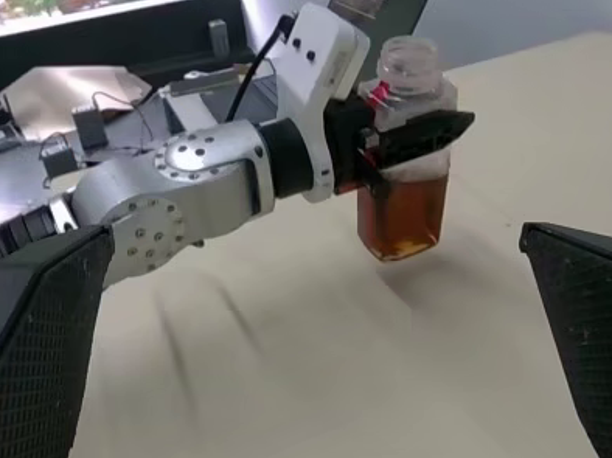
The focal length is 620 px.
Operator: is the spot at pixel [353, 132] nearer to camera compared to the spot at pixel [55, 430]
Robot: Nope
Operator: Does the spot at pixel [317, 415] or the spot at pixel [93, 244] sit farther from the camera?
Robot: The spot at pixel [317, 415]
Operator: Depth to the spot at pixel [75, 379], please. In millimetres, please.
Robot: 84 millimeters
